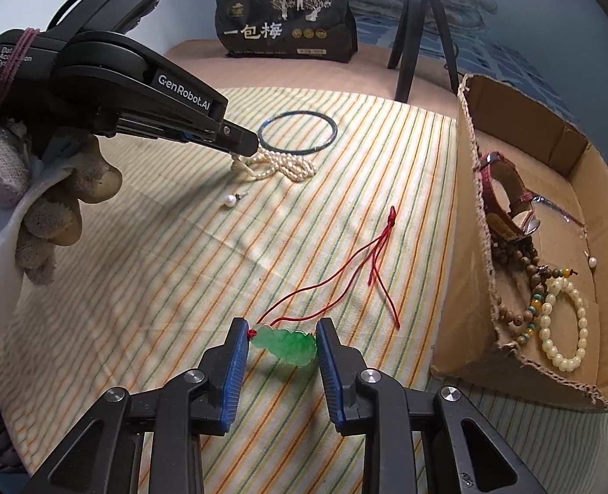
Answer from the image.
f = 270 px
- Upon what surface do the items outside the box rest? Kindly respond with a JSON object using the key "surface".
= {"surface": "a pale cloth with colored stripes"}
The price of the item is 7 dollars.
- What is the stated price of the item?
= 7 dollars
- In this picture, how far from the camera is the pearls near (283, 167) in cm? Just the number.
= 20
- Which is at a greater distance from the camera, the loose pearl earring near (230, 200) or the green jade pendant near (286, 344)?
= loose pearl earring
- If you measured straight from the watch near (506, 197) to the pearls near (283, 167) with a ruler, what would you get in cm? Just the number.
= 17
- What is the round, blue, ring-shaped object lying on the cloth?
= It appears to be a bangle.
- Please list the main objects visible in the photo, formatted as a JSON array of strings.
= ["green pendant on a red cord", "strands of small white beads", "pearl earring", "blue bangle", "cardboard box", "watch with a red strap", "brown beaded bracelet", "pale beaded bracelet", "black package", "striped cloth", "robotic grippers", "glove"]
